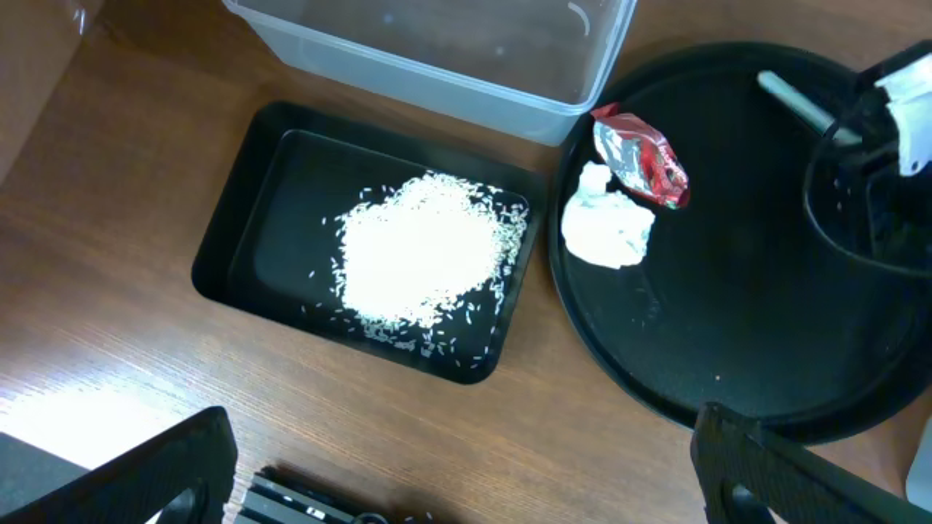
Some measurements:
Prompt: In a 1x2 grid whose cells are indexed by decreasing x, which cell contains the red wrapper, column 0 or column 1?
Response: column 0

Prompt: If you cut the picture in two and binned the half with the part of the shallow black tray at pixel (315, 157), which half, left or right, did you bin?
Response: left

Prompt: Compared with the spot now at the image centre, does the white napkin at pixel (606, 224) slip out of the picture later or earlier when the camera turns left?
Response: earlier

